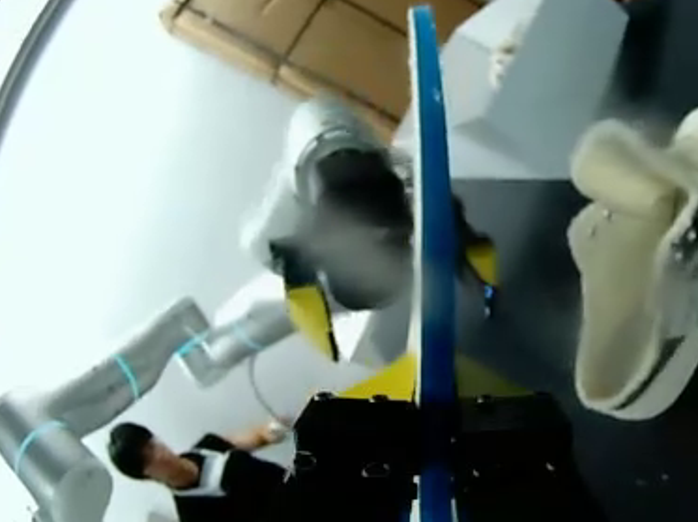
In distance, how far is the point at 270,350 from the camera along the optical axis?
1707mm

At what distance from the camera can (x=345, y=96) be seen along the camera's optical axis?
4.608ft

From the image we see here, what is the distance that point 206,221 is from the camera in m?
1.528

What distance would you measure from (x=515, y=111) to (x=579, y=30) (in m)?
0.162

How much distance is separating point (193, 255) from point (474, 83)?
126.1cm

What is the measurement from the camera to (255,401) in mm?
1688

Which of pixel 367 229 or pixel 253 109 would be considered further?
pixel 253 109

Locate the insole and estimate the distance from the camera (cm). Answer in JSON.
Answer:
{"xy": [431, 242], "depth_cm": 9.7}

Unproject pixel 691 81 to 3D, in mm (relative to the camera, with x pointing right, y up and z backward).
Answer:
(343, 181, -260)

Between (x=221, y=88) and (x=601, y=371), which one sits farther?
(x=221, y=88)

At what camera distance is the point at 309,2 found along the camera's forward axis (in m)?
1.325

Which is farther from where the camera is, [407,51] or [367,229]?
[407,51]

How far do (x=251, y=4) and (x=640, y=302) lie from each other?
5.262 feet

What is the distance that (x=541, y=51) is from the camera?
14.78 inches

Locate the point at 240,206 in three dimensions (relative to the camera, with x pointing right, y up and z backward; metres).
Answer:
(-0.440, 0.205, -1.543)

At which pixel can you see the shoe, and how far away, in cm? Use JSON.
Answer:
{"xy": [663, 261], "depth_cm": 16.5}

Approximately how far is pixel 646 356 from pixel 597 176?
4.95 inches

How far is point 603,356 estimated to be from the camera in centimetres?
24.0

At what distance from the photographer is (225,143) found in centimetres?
149.1
